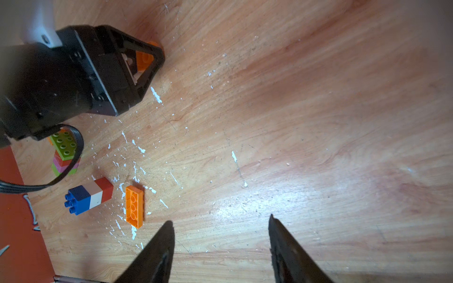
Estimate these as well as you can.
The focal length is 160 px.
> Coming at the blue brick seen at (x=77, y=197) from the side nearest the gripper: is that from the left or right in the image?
right
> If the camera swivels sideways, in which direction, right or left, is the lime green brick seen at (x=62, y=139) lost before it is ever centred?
right
